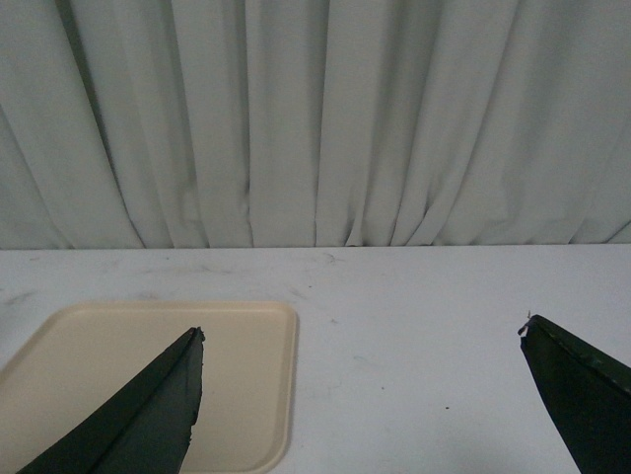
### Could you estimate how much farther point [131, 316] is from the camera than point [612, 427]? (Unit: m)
0.427m

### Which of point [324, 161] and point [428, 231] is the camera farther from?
point [428, 231]

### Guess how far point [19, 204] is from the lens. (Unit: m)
0.586m

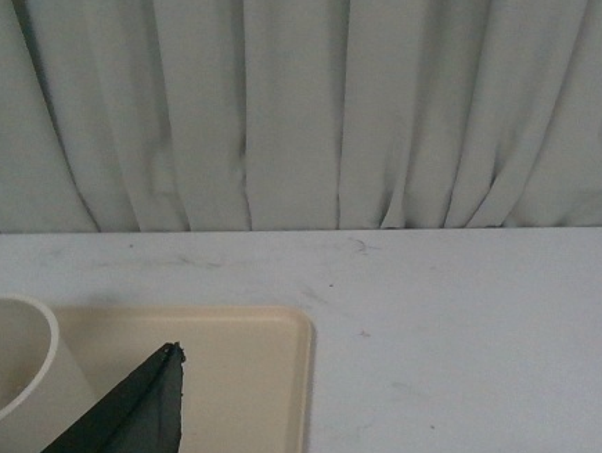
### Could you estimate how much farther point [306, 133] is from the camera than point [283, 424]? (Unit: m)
0.147m

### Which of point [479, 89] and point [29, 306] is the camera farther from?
point [479, 89]

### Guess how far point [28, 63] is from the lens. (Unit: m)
0.532m

